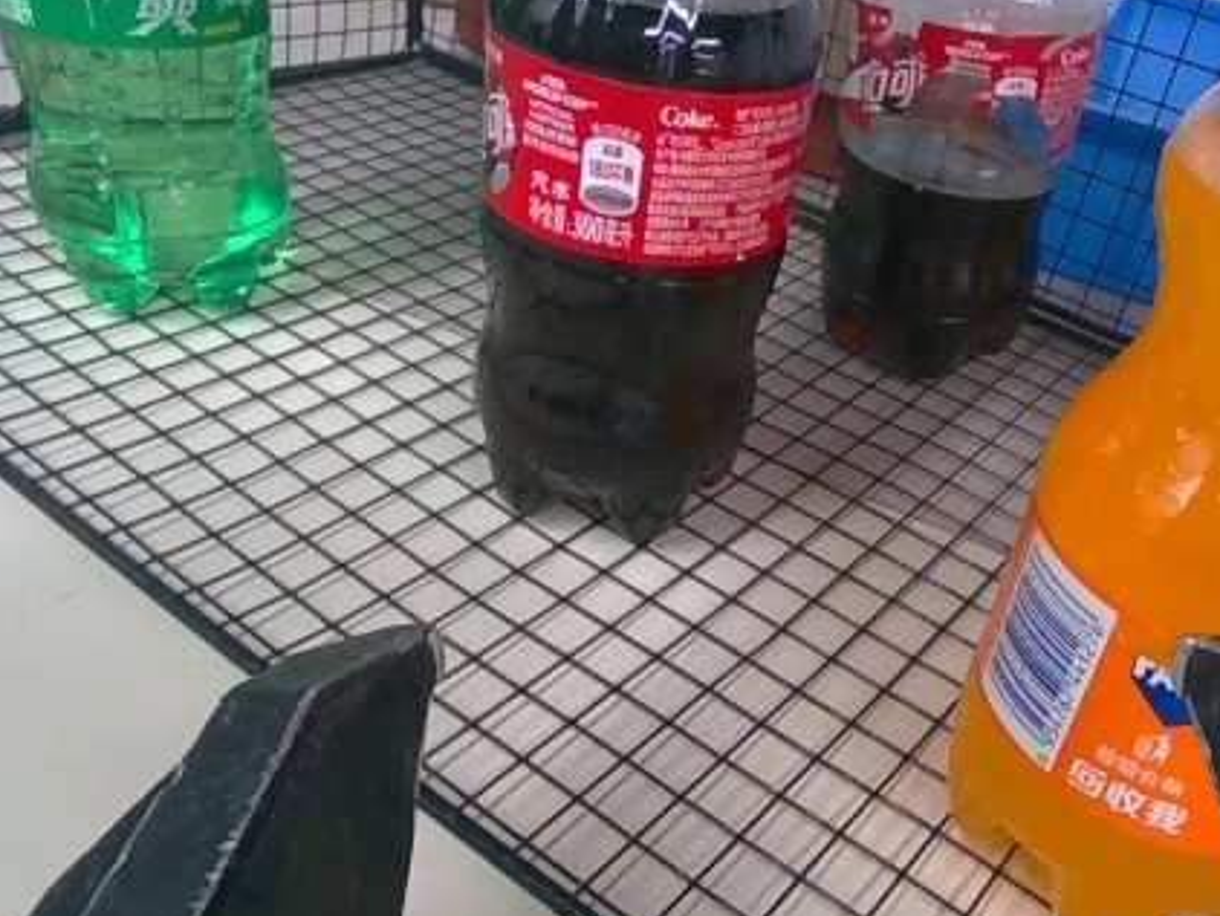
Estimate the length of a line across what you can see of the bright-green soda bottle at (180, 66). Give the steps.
Actual size ~ 5.5 cm
Opposite edges: (22, 86), (266, 56)
Apparent size = sqrt((266 - 22)**2 + (86 - 56)**2) = 246 px
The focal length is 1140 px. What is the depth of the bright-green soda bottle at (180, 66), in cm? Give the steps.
Depth = focal length * actual size / apparent size = 1140 * 5.5 / 246 = 25.5 cm
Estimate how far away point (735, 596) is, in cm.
24.7
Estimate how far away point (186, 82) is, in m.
0.268
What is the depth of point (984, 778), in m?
0.192
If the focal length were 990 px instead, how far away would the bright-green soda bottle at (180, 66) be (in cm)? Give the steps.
Depth = focal length * actual size / apparent size = 990 * 5.5 / 246 = 22.1 cm
